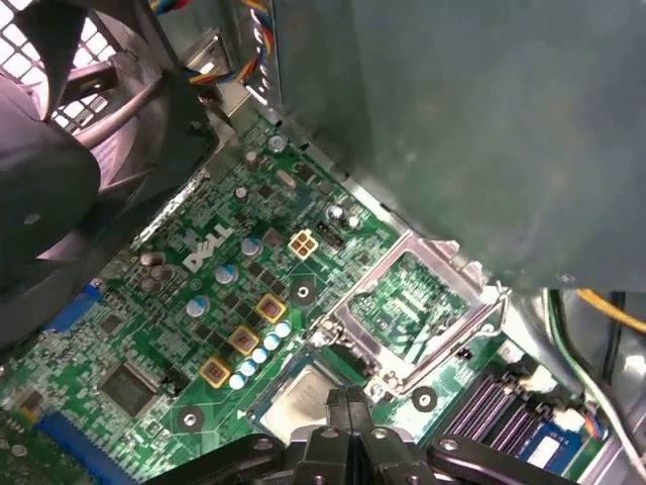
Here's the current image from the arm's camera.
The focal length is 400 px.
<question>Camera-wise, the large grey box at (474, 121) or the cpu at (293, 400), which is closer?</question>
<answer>The large grey box</answer>
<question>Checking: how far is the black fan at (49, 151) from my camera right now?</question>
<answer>3.2 inches</answer>
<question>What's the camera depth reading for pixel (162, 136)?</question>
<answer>4.6 inches</answer>
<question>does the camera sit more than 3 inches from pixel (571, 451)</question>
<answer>Yes</answer>
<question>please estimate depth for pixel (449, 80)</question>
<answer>3.6 inches</answer>
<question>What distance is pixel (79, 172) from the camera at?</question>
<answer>3.5 inches</answer>
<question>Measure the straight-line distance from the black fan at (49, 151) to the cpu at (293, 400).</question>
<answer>5.3 inches</answer>
